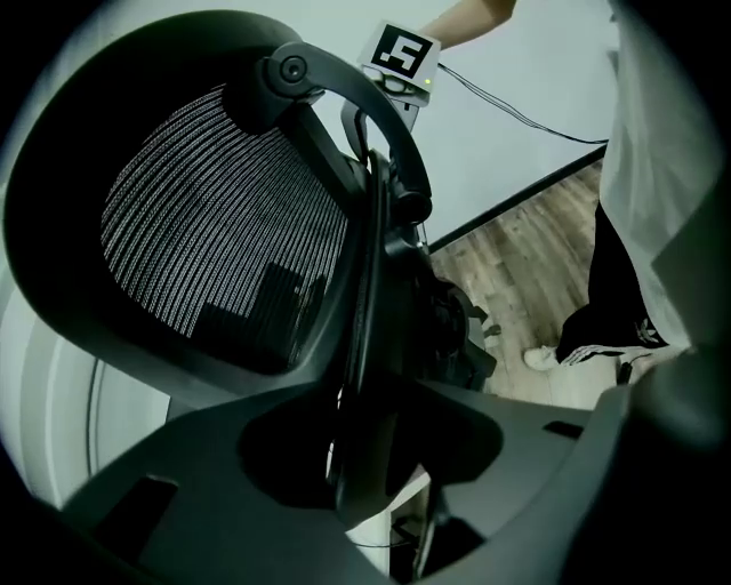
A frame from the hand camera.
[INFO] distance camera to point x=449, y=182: 86.5 centimetres
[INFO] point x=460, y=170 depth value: 79.2 centimetres
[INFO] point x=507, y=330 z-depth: 77.0 centimetres
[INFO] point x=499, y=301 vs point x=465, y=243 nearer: point x=499, y=301
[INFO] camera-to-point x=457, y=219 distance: 108.4 centimetres
